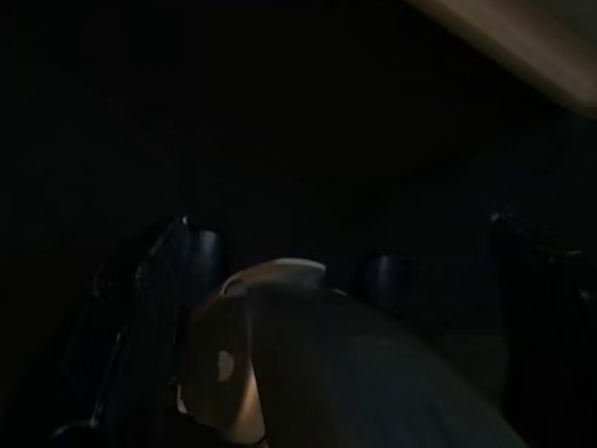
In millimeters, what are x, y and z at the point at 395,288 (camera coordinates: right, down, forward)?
(99, 65, 637)

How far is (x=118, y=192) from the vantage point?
53.0 cm

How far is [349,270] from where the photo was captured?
622 millimetres

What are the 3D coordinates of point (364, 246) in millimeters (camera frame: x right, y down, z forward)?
(67, 21, 626)

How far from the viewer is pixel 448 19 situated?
1.790 feet

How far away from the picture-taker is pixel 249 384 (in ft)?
0.859

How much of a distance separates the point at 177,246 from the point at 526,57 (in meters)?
0.551

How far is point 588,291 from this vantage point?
0.279ft

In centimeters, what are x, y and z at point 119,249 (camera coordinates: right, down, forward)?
(-2.7, 0.4, 9.6)

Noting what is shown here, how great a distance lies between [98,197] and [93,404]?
1.570 ft

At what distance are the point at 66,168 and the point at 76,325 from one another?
0.466 metres

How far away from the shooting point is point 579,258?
9.2 cm

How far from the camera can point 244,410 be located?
10.38 inches

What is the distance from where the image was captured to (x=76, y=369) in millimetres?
74

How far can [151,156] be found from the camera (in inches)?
21.04
